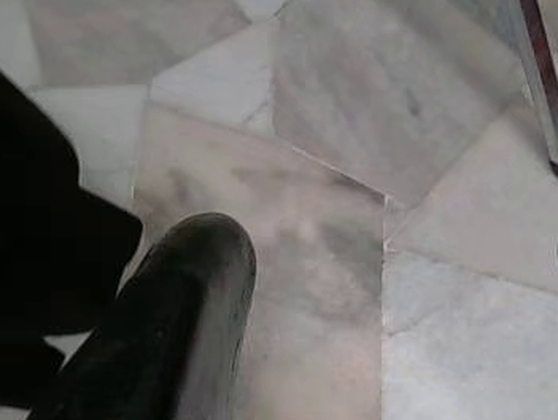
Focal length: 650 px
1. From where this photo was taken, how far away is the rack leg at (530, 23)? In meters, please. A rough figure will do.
0.58m
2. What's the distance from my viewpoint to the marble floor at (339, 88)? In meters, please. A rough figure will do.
0.79m
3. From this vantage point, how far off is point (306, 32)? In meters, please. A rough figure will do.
0.83m
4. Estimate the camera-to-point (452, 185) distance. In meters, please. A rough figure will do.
0.72m
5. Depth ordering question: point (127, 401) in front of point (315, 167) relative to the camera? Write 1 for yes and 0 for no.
1
